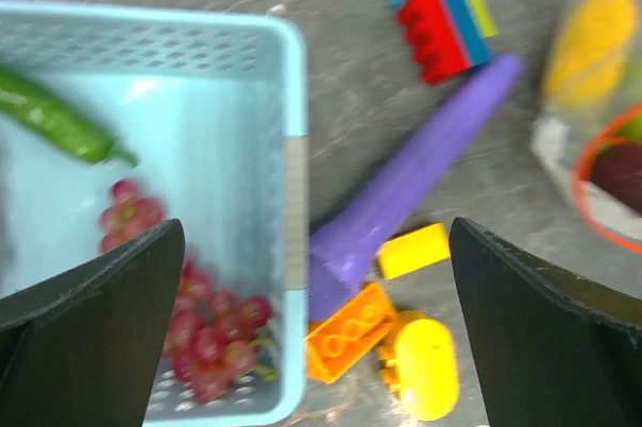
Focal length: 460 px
- closest to claw, the light-blue basket at column 290, row 131 or the purple cylinder at column 418, row 168: the light-blue basket
- the green vegetable at column 3, row 94 sideways correction: left: 17.5 cm
- jaw tips to the green vegetable at column 3, row 94 forward along the gripper's axis: 11.7 cm
